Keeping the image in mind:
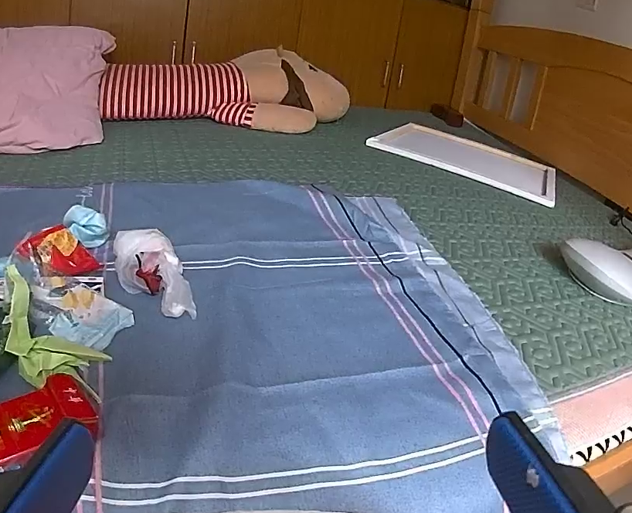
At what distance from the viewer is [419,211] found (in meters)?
0.84

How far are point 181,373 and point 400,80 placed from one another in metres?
1.60

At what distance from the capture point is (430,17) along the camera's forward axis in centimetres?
163.6

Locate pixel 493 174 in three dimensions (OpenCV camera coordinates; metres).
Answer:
(0.458, -0.214, 1.161)

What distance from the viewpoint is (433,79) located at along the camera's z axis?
5.802 ft

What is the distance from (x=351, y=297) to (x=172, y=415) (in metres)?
0.27

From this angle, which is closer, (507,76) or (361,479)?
(361,479)

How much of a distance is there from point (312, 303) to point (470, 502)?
0.911 feet

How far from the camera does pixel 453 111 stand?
1.72 metres

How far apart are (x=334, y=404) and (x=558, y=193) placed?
1022 mm

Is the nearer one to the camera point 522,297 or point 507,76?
point 522,297

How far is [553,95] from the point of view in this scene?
133.9 cm

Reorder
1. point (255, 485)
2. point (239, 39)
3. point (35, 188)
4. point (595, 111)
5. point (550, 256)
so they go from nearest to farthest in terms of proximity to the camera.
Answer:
1. point (255, 485)
2. point (35, 188)
3. point (550, 256)
4. point (595, 111)
5. point (239, 39)

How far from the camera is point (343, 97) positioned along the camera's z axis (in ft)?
4.40

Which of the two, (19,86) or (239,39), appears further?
(239,39)

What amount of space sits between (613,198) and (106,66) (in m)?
1.44

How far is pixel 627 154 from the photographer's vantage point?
43.14 inches

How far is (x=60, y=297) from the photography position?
427 mm

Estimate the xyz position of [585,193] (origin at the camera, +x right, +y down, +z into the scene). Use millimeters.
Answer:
(786, -193, 1224)

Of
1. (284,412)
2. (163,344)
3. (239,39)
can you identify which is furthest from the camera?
(239,39)

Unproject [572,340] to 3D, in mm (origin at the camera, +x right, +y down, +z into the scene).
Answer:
(334, 104, 548)

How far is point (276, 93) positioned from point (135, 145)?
0.43 meters

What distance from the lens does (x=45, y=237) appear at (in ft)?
1.52
